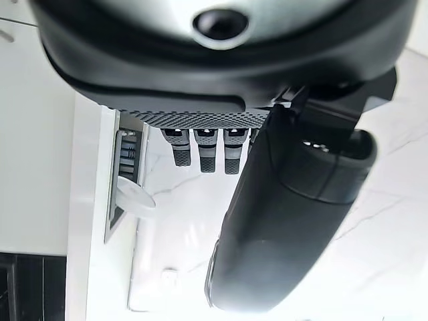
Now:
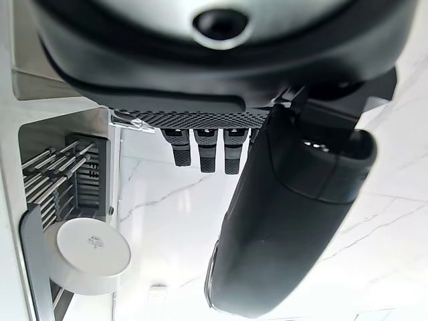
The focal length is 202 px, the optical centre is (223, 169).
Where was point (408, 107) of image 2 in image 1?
hidden
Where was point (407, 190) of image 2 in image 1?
hidden
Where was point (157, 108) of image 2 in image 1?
on the gripper
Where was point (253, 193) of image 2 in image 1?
on the gripper
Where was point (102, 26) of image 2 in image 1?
on the gripper
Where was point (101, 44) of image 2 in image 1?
on the gripper
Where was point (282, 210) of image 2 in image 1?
on the gripper
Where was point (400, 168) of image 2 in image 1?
hidden
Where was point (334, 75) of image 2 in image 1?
on the gripper
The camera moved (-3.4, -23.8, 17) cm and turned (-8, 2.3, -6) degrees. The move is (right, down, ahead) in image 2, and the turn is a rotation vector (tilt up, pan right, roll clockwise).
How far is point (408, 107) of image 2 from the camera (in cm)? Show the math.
In image 1: hidden, so can't triangulate
Estimated depth ≈ 66.9 cm
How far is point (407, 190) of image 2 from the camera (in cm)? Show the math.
In image 1: hidden, so can't triangulate
Estimated depth ≈ 79.7 cm
